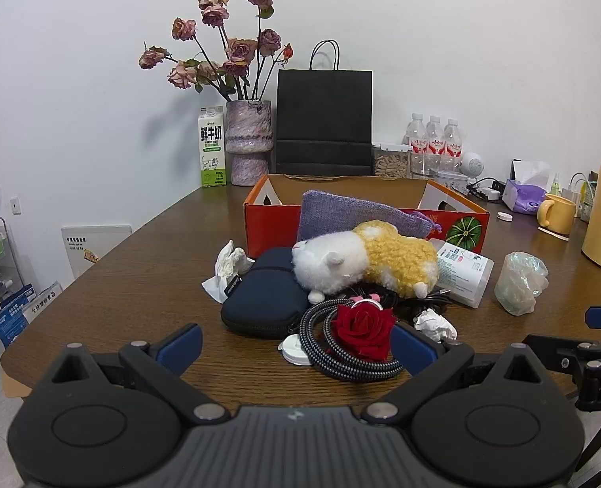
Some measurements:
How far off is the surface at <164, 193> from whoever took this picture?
About 935 mm.
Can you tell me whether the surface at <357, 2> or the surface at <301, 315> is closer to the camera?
The surface at <301, 315>.
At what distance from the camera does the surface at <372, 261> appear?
About 264 mm.
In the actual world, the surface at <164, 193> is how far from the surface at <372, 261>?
About 878 mm.
